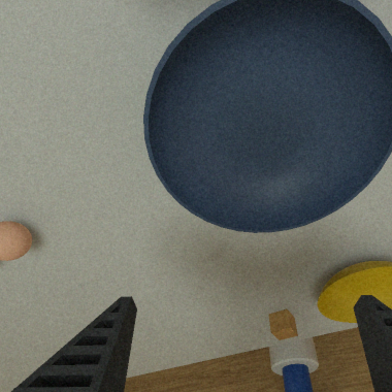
How far does the hand need to go straight ahead to be even with the cube? I need it in centimeters. Digits only.
=> 12.6
How far across, left or right, is the cube from the jaws? I need it in centimeters. Digits only. Use signs: + is right.
=> 7.5
So how far away from us is the ball in this picture? I need it in centimeters. Digits only.
=> 26.9
